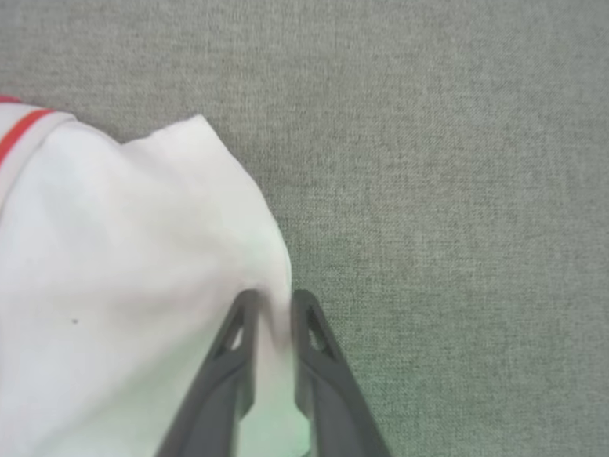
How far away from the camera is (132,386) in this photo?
0.106m

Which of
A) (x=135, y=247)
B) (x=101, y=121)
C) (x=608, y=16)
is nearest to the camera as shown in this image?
(x=135, y=247)

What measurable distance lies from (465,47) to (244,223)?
0.120 m

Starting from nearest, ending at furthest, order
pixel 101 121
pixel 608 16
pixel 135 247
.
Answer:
pixel 135 247 < pixel 101 121 < pixel 608 16

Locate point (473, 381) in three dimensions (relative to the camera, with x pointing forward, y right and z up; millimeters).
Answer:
(136, 57, -52)

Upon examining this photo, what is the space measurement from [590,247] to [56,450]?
193mm

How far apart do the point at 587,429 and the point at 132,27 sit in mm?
219

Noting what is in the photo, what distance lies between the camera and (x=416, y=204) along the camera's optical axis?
14.4 centimetres

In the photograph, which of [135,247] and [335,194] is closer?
[135,247]

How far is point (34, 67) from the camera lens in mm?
132

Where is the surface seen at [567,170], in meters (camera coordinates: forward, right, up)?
(0.157, 0.101, 0.022)

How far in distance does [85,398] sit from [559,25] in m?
0.230

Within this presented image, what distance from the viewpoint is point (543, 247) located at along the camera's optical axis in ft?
0.489

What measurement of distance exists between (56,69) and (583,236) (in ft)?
0.673

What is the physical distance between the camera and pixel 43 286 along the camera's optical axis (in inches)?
4.09

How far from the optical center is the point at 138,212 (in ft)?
0.359

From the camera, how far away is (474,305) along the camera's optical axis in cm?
14.0

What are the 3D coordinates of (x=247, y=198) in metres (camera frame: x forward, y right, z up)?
(0.118, -0.018, 0.009)

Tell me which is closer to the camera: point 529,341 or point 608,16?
point 529,341

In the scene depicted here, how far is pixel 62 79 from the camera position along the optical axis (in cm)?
13.3

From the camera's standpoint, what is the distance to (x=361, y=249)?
0.137 m

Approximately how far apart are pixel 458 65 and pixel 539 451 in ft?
0.474

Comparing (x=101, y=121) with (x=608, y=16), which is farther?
(x=608, y=16)
